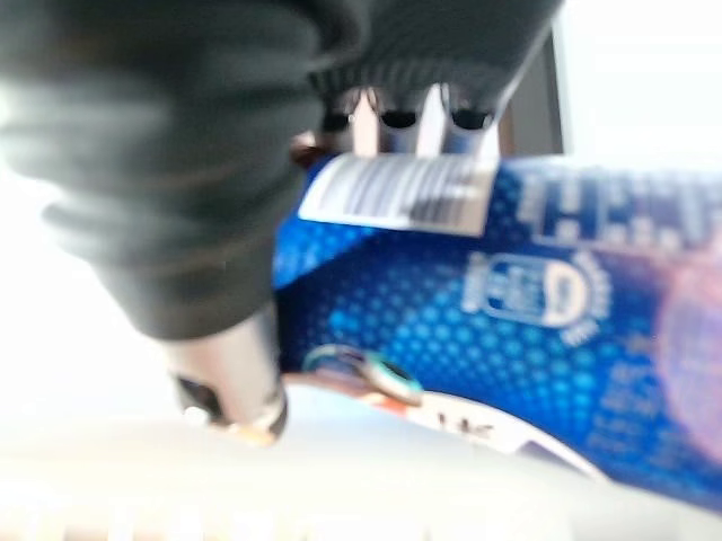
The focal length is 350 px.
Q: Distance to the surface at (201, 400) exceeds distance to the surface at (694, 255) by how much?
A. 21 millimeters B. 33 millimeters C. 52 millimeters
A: A
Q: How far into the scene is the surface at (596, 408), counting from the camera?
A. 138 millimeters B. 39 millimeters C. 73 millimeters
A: C
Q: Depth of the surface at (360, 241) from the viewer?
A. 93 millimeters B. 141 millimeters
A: A
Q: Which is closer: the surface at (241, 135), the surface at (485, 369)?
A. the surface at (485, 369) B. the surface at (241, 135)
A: B
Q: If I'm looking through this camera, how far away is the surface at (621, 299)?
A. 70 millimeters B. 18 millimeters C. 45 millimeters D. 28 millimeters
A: A
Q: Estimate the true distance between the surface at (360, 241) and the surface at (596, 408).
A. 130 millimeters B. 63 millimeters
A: B
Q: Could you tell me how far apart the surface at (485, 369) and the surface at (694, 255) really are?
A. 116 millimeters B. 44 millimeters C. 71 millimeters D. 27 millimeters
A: B
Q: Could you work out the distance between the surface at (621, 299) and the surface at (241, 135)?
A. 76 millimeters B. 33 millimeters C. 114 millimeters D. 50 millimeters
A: A
